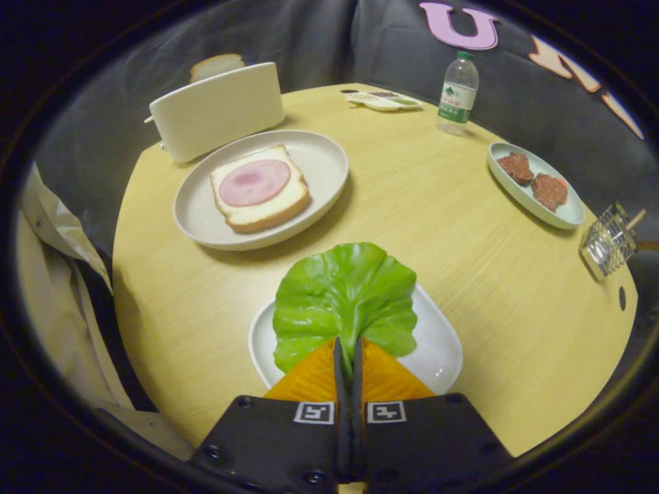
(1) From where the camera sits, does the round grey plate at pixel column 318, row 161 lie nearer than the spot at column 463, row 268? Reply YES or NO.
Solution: NO
